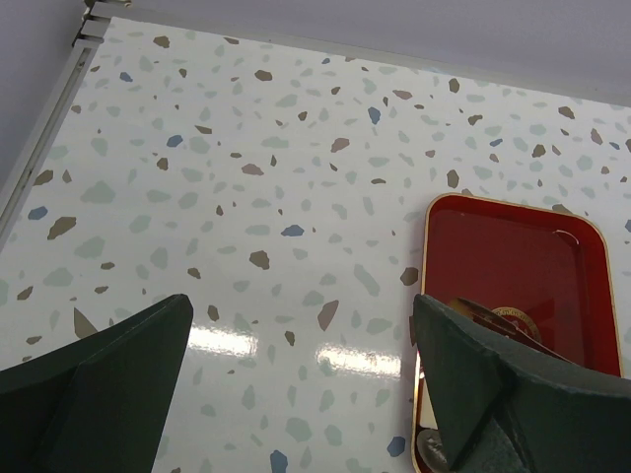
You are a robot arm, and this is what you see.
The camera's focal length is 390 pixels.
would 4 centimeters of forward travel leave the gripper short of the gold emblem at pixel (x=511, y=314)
yes
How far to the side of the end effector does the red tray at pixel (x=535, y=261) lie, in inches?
right: 8.1 inches
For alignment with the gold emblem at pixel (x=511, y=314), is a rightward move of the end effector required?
yes
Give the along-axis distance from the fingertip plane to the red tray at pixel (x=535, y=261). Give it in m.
0.138 meters
